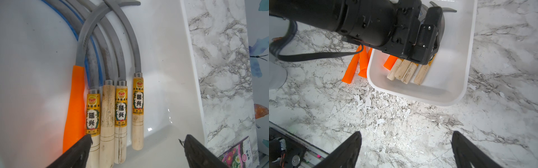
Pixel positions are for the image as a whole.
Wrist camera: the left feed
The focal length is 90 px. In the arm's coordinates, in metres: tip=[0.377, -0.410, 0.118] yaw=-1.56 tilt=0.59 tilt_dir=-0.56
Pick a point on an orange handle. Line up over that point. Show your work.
Orange handle: pixel (75, 101)
Where the gripper would land: (121, 117)
Error right in the image ≈ -0.072 m
Error up in the image ≈ 0.028 m
Image right, in the arm's axes = (cos(yaw), sin(yaw)) = (cos(-1.56), sin(-1.56)) = (0.011, -1.000)
Image up, in the arm's axes = (-sin(yaw), cos(yaw)) = (1.000, 0.011)
Move = error right × image right + error up × image up = -0.072 × (0.011, -1.000) + 0.028 × (1.000, 0.011) = (0.027, 0.072) m
New position = tip + move = (0.377, -0.410) + (0.027, 0.072) = (0.404, -0.338) m
Distance to move = √(0.027² + 0.072²) = 0.077 m
Lined up before the move (within 0.02 m)? 0.077 ≥ 0.02, so no
